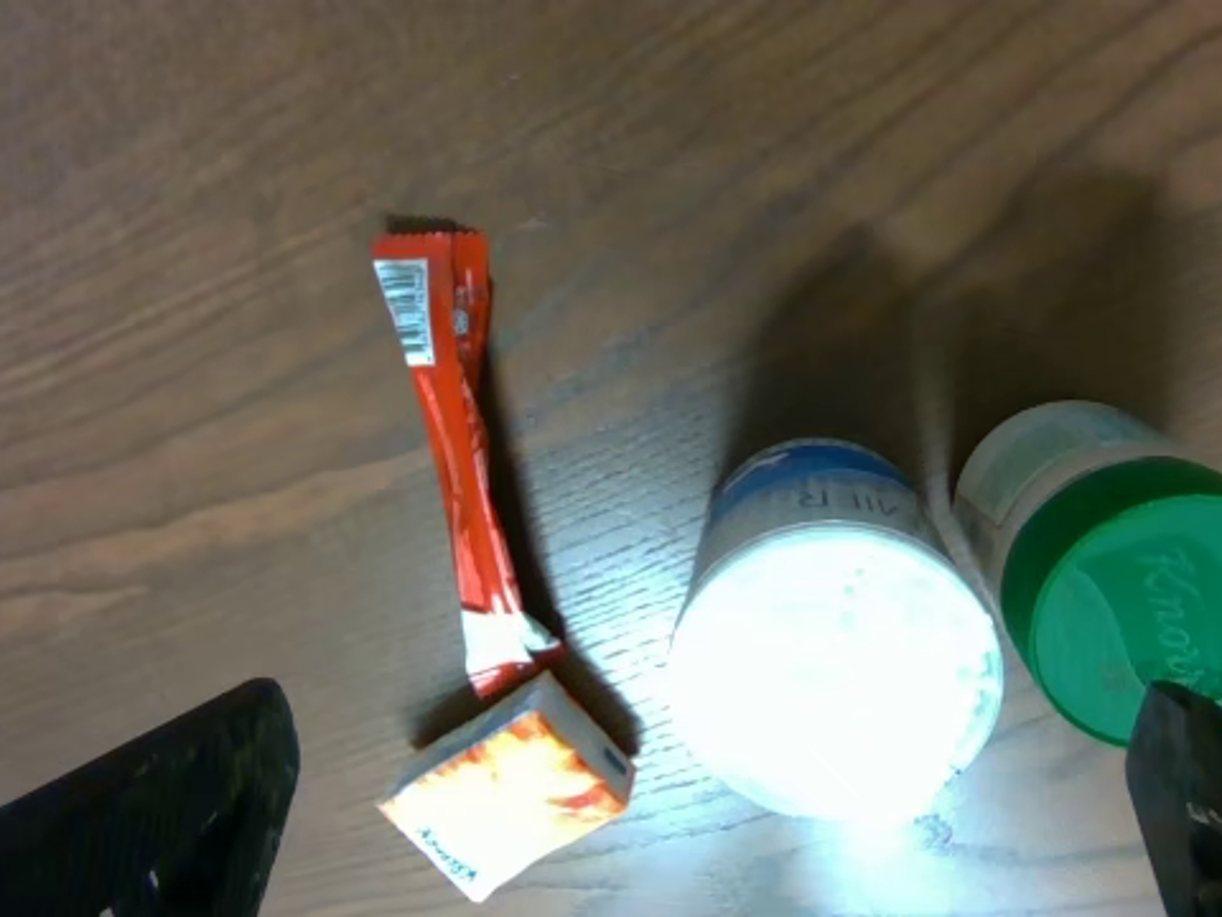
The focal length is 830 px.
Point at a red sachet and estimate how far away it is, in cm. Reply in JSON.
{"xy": [431, 263], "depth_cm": 24.8}
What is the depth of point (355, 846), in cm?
33.1
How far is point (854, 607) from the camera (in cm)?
18.8
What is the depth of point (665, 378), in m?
0.26
